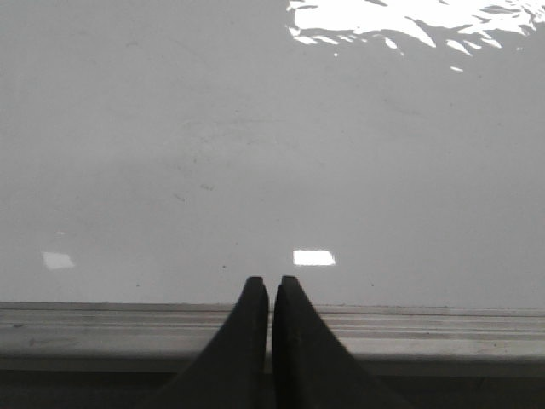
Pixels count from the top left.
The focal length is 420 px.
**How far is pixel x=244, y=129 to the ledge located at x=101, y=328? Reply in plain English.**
In the real scene, pixel x=244, y=129 and the ledge located at x=101, y=328 are separated by 10.0 centimeters, point to point.

